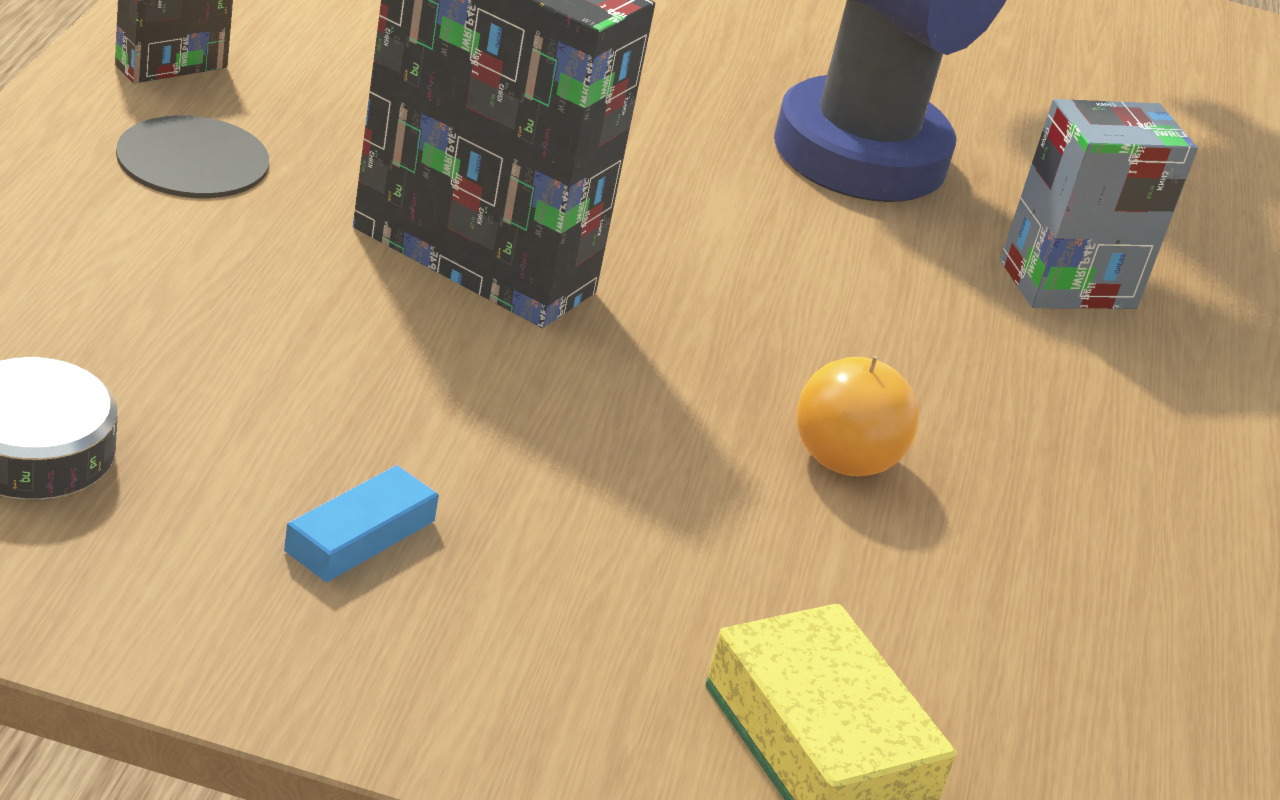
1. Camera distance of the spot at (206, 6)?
148 cm
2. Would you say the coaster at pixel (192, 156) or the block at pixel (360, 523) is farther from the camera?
the coaster
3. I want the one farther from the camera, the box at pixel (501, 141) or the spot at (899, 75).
the spot at (899, 75)
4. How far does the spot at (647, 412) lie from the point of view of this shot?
128 cm
